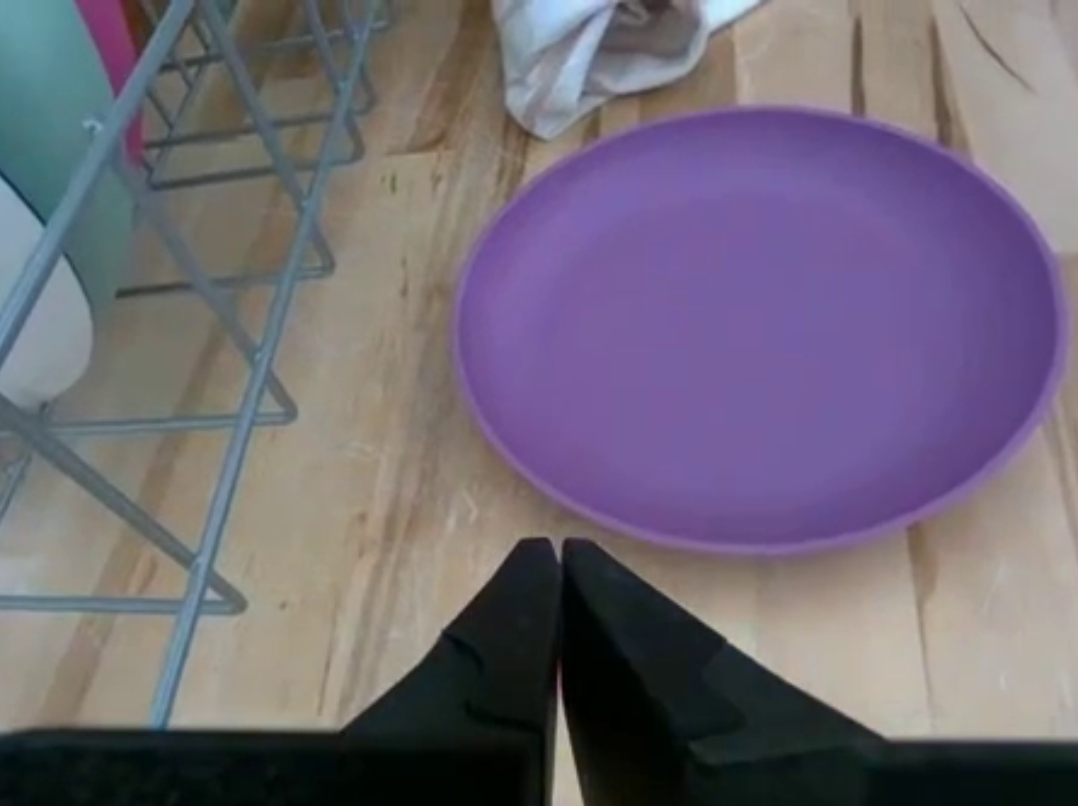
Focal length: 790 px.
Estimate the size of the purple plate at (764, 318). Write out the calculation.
Physical span ≈ 19.4 cm
Edge pixels: (454, 331), (1067, 331)
Span in the image = 1067 − 454 = 613 px
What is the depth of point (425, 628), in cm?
25.8
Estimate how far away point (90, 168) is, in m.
0.157
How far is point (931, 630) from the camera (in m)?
0.222
